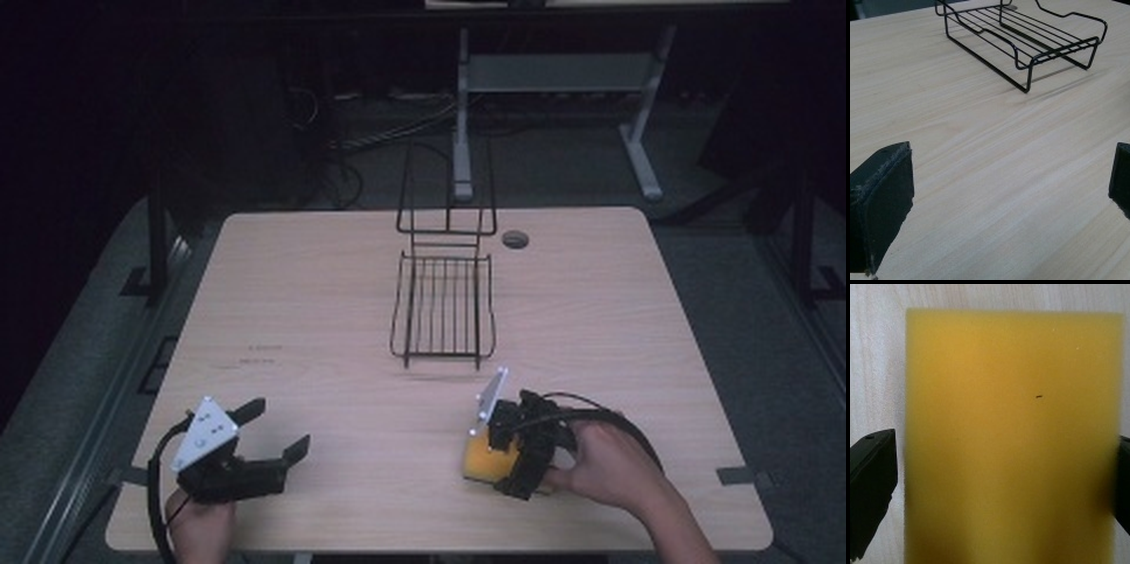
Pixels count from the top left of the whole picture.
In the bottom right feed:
Operator: The sponge at (x=1013, y=436) — depth, in metres?
Robot: 0.082
Operator: farther from camera: pixel (x=1065, y=535) or pixel (x=880, y=360)?
Robot: pixel (x=880, y=360)
Operator: Which one is more in the foreground, pixel (x=925, y=536) or pixel (x=1110, y=300)?
Robot: pixel (x=925, y=536)
Operator: dist the sponge at (x=1013, y=436) to pixel (x=1110, y=300), in metres?
Robot: 0.084
Operator: Less than 0.1m from the camera: is that where pixel (x=973, y=361) is? (yes/no)
Robot: Yes.
Operator: Has pixel (x=920, y=480) got more than 0.2m of space between it and the camera? (yes/no)
Robot: No.
